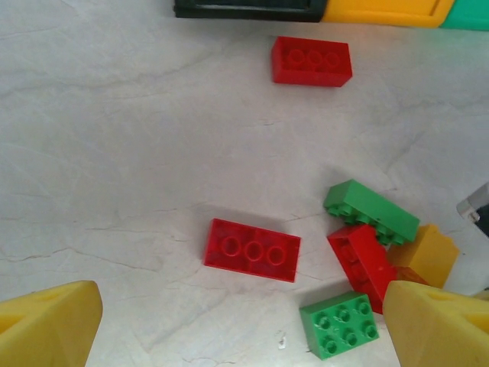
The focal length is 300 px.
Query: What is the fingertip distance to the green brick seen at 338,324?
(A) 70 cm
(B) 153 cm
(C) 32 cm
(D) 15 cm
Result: (D)
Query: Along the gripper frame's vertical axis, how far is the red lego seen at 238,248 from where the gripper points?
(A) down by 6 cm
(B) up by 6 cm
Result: (A)
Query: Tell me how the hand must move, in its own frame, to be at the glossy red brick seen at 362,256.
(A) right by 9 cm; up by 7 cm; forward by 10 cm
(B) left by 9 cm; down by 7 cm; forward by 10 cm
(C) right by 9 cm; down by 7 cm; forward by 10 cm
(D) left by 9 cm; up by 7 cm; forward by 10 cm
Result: (C)
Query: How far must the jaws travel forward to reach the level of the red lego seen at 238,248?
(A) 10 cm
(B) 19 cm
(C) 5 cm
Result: (A)
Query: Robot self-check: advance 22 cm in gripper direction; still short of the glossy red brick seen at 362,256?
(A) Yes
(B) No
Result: (B)
